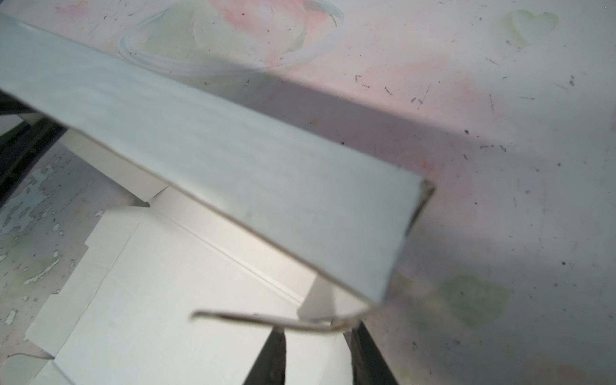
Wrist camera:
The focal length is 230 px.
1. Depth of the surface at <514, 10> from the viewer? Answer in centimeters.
I'd estimate 20.4 centimeters.
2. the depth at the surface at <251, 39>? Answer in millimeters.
I'd estimate 258 millimeters.
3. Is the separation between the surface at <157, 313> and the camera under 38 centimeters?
yep
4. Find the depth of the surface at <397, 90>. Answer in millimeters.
About 202 millimeters from the camera.
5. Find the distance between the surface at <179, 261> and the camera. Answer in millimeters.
Its depth is about 189 millimeters.
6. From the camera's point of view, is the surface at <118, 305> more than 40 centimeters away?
nope
